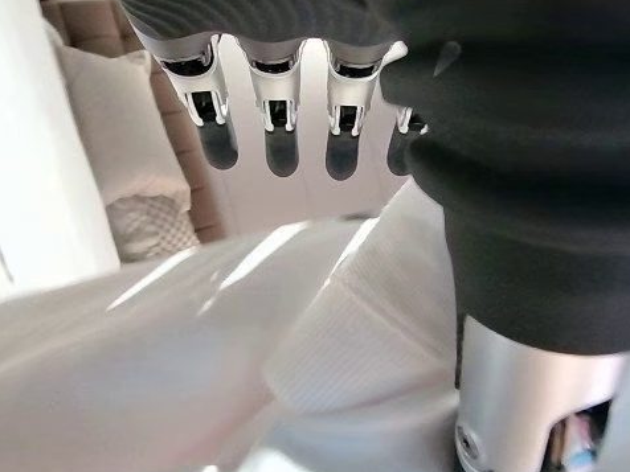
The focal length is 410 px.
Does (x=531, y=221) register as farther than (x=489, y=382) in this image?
No

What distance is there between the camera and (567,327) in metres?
0.07

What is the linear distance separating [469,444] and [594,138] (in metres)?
0.07

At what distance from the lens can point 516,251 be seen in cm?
6.7

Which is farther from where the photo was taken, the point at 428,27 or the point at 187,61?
the point at 187,61

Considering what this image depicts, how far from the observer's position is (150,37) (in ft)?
0.32

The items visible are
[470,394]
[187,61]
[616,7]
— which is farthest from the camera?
[187,61]

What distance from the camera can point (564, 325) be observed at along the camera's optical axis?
0.224ft

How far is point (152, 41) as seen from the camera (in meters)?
0.10

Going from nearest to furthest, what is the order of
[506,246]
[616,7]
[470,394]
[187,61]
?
[616,7] → [506,246] → [470,394] → [187,61]

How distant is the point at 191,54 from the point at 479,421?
0.12m

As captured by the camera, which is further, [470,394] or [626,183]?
[470,394]

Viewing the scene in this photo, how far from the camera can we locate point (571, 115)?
0.05m

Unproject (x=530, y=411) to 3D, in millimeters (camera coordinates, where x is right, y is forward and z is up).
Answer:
(41, 78, -33)

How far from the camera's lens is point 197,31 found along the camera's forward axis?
0.293ft

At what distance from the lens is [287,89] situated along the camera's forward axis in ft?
0.52

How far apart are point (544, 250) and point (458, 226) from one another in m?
0.01

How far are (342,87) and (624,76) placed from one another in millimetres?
114

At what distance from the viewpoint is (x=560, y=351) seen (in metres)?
0.07

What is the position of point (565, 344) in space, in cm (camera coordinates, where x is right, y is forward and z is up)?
(4.2, 7.0, -1.8)

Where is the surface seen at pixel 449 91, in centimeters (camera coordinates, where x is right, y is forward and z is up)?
(1.9, 6.2, 2.1)

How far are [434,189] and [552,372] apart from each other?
0.126ft
